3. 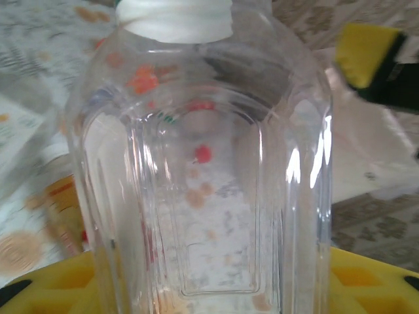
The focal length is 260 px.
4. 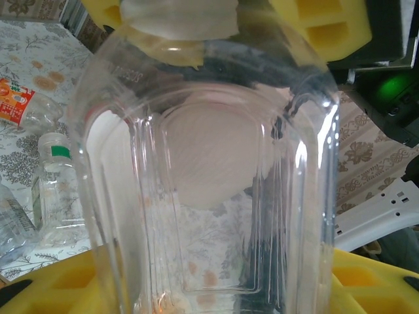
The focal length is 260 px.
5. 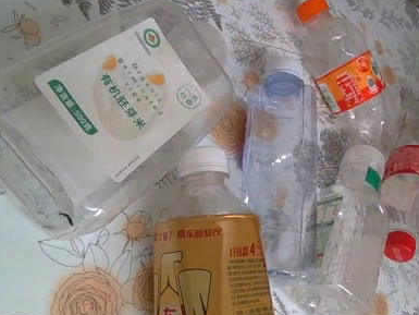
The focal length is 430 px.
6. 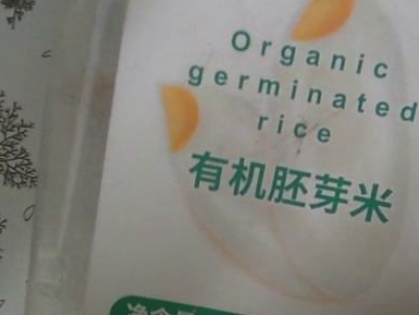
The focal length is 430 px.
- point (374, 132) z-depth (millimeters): 65
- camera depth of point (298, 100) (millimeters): 66
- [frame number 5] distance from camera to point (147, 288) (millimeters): 260
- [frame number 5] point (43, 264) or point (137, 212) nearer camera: point (43, 264)
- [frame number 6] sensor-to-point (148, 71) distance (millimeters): 68
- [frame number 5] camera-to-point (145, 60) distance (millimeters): 242
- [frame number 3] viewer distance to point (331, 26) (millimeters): 631
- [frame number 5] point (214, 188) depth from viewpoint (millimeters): 257
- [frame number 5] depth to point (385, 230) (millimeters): 342
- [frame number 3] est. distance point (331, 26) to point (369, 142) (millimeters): 392
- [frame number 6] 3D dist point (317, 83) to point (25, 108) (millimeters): 93
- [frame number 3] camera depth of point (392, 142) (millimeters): 379
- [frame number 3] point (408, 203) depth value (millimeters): 631
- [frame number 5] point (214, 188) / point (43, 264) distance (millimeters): 103
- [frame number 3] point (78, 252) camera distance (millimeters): 237
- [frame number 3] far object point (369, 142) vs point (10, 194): point (369, 142)
